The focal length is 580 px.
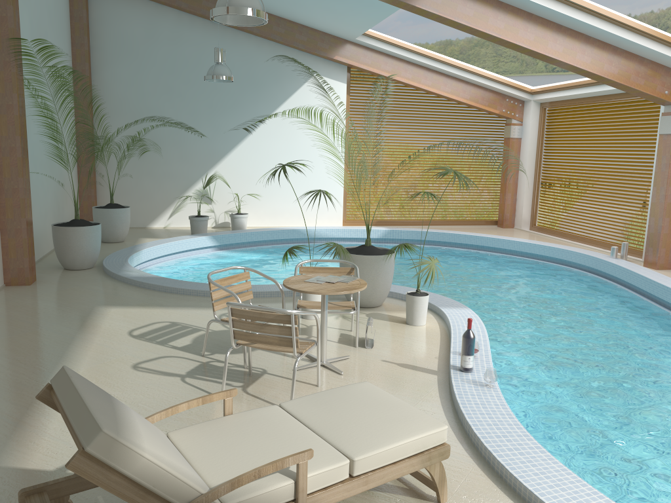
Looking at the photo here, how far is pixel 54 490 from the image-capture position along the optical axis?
257 cm

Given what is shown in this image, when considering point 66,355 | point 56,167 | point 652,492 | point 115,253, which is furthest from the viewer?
point 56,167

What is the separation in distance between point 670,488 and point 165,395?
346cm

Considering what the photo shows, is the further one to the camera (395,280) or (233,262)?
(233,262)

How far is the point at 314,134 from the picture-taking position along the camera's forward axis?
43.2 ft

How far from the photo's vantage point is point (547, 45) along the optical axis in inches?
331

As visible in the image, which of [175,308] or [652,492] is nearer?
[652,492]

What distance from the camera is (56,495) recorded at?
2578mm

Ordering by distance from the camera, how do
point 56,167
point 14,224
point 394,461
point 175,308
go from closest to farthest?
point 394,461 → point 175,308 → point 14,224 → point 56,167

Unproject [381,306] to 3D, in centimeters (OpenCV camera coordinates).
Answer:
(54, 65, 684)

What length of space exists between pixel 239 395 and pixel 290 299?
2.80 metres

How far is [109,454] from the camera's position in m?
1.98

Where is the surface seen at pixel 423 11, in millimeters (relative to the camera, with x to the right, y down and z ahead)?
(1212, -3304, 7994)

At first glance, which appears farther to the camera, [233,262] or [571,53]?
[233,262]

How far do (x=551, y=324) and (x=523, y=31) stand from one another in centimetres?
420

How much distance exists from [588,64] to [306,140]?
6.32m

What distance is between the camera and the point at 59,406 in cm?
232

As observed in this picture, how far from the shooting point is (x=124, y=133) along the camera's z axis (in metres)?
12.3

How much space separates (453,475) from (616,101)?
10.5 meters

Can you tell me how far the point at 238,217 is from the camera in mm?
12471

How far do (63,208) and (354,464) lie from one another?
9.61 metres

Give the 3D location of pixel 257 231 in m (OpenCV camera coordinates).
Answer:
(-1.62, -0.42, 12.14)

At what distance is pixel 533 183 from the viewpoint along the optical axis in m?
13.9
